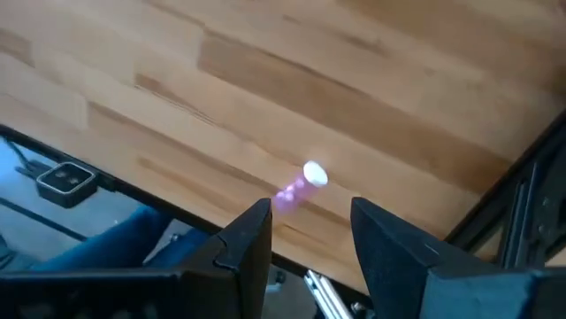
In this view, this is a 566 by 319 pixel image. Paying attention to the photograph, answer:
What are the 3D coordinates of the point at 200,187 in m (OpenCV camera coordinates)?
(-0.108, 0.033, 0.350)

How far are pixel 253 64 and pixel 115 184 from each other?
0.833 ft

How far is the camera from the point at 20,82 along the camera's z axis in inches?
13.22

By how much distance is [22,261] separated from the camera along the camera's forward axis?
2.004 m

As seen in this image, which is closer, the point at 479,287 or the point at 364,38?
the point at 479,287

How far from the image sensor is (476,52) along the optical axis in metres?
0.228

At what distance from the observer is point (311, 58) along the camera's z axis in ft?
0.840

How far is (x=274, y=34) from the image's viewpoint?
25.3 centimetres

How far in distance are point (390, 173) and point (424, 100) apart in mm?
78

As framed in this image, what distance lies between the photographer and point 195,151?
32.8cm

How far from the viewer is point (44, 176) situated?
33.7 cm

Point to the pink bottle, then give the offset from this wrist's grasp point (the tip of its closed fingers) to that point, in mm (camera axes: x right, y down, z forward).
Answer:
(301, 184), offset (3, 9, 208)

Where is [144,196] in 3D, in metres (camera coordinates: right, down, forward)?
(-0.190, 0.047, 0.375)

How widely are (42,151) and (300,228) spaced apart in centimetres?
35.2

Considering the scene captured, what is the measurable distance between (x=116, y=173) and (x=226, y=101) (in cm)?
19.4

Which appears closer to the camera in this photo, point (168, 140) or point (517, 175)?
point (517, 175)

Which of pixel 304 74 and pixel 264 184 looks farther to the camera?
pixel 264 184

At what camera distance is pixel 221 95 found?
290 millimetres
